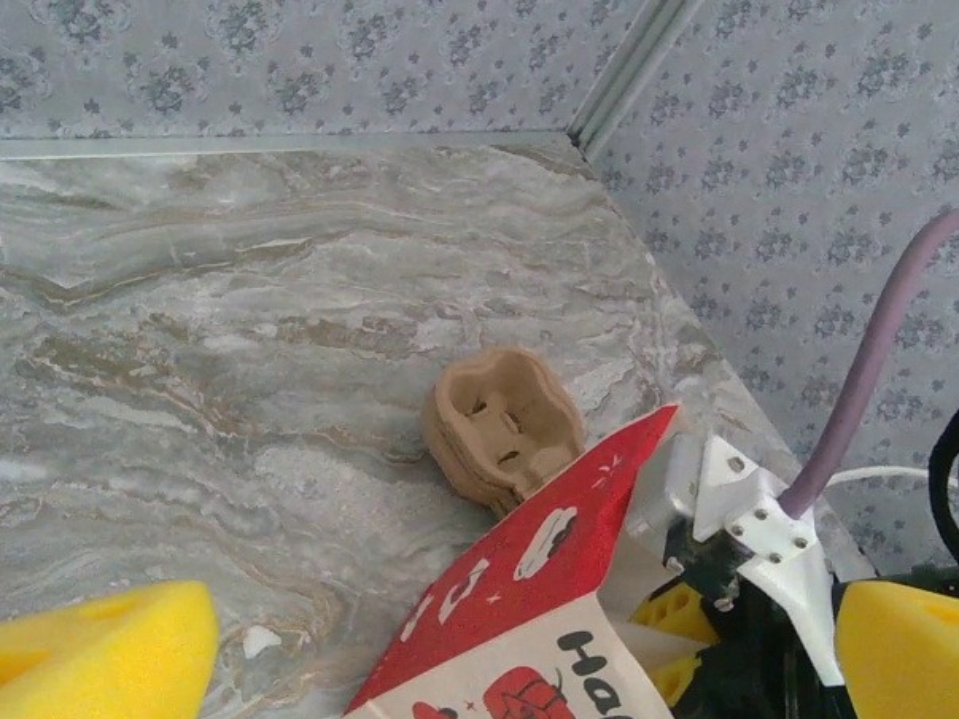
### With 5.9 in more along my pointing direction, would I still be short of the brown cup tray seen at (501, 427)? Reply YES or NO.
YES

### Which direction, left or right, aligns the end effector with the brown cup tray?
Relative to the gripper, the brown cup tray is on the left.

